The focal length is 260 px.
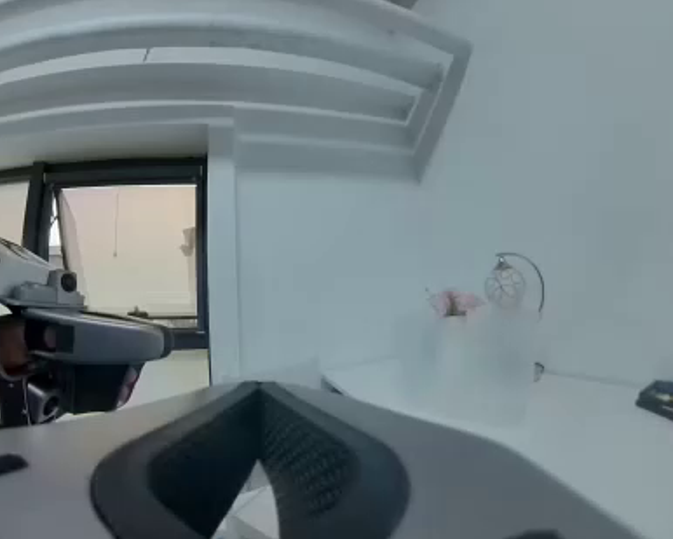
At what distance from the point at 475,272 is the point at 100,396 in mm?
1191

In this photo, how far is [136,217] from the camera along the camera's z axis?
0.973 m

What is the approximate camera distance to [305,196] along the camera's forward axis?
1.068m

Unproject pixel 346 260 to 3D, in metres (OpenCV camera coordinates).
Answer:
(0.040, -0.036, 1.116)

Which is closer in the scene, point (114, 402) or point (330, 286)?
point (114, 402)

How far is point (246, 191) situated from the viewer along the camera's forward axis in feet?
3.163

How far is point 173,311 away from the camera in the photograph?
1.027m

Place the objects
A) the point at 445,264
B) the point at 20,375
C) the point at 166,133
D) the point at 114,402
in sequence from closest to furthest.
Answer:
the point at 20,375 → the point at 114,402 → the point at 166,133 → the point at 445,264

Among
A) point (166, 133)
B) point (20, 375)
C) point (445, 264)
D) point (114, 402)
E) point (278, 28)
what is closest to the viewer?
point (20, 375)

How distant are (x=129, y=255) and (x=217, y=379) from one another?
2.333ft

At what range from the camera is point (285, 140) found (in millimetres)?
1054

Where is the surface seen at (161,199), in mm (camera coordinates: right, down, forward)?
(-807, -336, 1025)

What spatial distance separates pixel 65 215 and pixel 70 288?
1285 millimetres

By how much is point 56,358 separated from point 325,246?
0.996 meters

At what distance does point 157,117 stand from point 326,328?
1.102 metres

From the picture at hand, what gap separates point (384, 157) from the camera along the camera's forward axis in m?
1.262

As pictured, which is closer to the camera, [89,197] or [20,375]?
[20,375]

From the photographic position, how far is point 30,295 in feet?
0.361

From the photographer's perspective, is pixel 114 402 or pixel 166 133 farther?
pixel 166 133

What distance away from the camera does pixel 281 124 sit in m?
1.056

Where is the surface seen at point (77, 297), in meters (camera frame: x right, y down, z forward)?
(-0.225, 0.029, 0.160)

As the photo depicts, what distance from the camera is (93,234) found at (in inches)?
34.78

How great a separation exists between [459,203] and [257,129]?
91.0 centimetres
